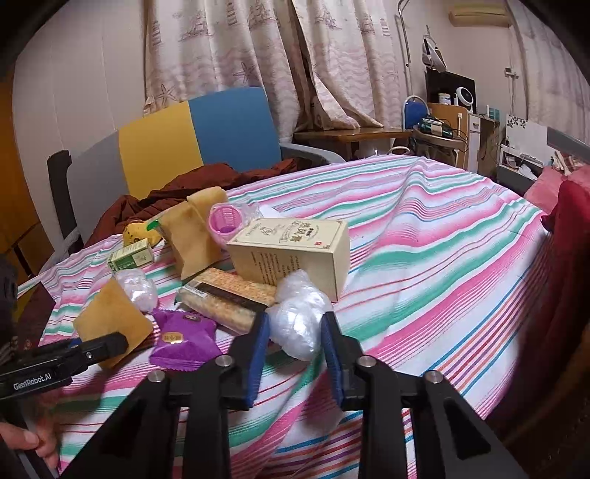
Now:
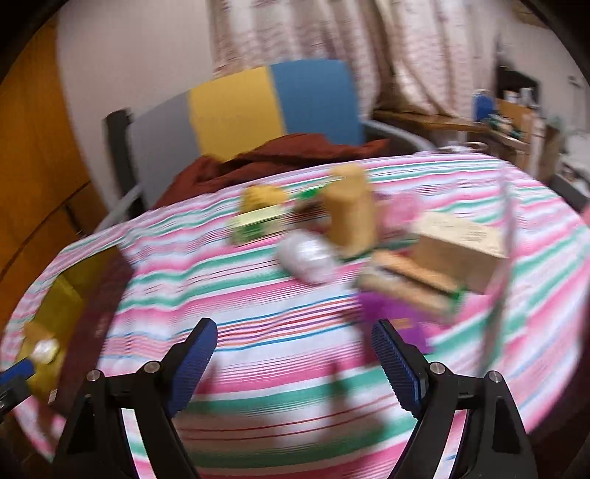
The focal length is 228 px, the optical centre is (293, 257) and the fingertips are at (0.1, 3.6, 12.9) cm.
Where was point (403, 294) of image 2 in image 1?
[211, 312]
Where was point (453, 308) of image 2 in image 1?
[254, 321]
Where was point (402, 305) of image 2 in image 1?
[187, 320]
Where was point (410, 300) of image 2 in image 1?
[216, 317]
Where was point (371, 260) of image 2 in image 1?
[193, 279]
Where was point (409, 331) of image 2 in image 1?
[175, 346]
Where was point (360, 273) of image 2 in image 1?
[179, 293]
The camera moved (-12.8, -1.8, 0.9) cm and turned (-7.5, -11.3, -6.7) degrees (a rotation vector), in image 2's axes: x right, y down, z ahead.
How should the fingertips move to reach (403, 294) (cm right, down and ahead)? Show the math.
In image 1: (211, 312)
Lens distortion: too large to triangulate
Depth by eye ≈ 17.6 cm
Right of the camera ≈ 9.3 cm
Down from the camera ≈ 3.2 cm
From the fingertips = (right, down, depth) − fingertips = (9.3, 3.2, 17.6) − (0.1, 3.6, 12.9) = (9.2, -0.4, 4.7) cm
Between the fingers? no
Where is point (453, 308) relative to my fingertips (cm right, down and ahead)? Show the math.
In image 1: (254, 321)
Lens distortion: too large to triangulate
Depth by eye ≈ 15.1 cm
Right of the camera ≈ 13.3 cm
Down from the camera ≈ 4.2 cm
From the fingertips = (right, down, depth) − fingertips = (13.3, 4.2, 15.1) − (0.1, 3.6, 12.9) = (13.2, 0.6, 2.2) cm
Between the fingers? no
